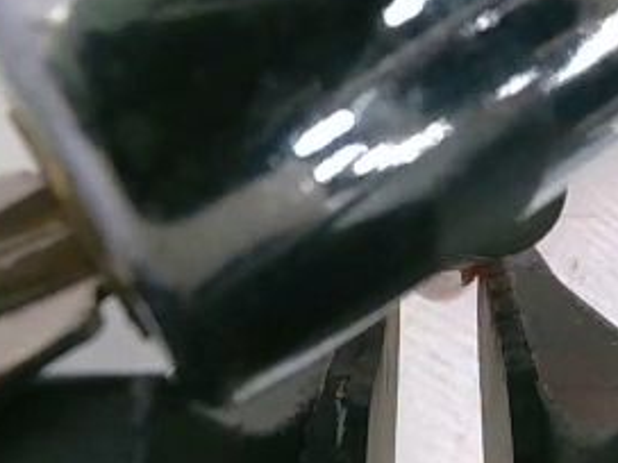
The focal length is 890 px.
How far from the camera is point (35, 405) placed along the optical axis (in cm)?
3.7

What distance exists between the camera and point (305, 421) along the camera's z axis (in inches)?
2.56

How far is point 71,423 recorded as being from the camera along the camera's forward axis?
3.6 centimetres

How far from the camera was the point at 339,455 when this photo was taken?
66 mm

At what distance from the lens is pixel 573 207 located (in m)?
0.270

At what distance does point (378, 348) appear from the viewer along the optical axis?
0.093 metres

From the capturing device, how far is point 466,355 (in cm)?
26.7

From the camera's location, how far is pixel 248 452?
47mm
